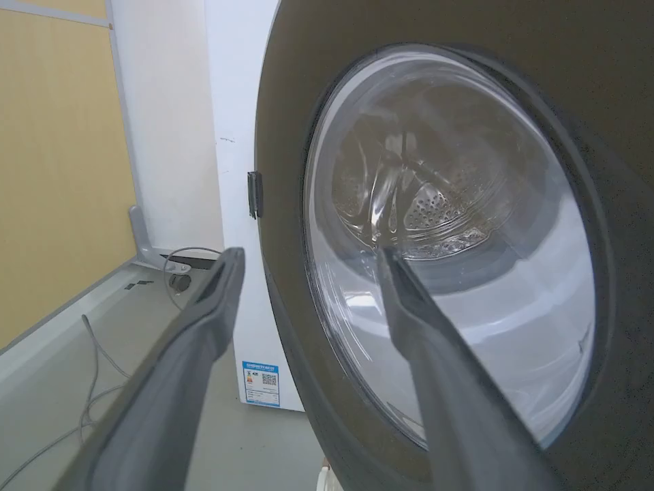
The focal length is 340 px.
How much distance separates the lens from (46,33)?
0.686 metres

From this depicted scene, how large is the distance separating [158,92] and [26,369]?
0.793 m

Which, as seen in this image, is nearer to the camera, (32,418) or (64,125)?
(32,418)

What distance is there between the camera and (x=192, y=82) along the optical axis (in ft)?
2.977

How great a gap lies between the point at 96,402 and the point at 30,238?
40.6cm

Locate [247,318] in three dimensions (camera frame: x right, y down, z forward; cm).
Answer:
(-13.4, 12.1, 55.5)

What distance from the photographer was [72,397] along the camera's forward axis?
686 mm

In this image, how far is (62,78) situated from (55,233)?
0.376m

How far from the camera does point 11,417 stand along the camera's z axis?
25.00 inches

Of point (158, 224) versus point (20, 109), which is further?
point (158, 224)

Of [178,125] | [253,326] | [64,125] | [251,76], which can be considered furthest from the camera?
[178,125]

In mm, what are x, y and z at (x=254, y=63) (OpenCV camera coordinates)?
(-88, -219, 388)

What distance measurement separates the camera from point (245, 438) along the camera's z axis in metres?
0.618

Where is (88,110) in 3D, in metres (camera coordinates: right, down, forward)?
(-0.630, -0.354, 0.830)

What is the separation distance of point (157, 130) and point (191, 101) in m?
0.148

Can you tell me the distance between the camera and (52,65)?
714 millimetres

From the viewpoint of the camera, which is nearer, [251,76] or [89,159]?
[251,76]

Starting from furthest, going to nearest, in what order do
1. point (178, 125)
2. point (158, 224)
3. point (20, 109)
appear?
point (158, 224), point (178, 125), point (20, 109)

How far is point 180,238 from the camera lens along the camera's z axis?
113.3cm

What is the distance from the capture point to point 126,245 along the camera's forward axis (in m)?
1.037

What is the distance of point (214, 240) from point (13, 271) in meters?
0.526

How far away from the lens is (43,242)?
0.767 metres

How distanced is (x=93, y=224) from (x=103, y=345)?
13.20 inches
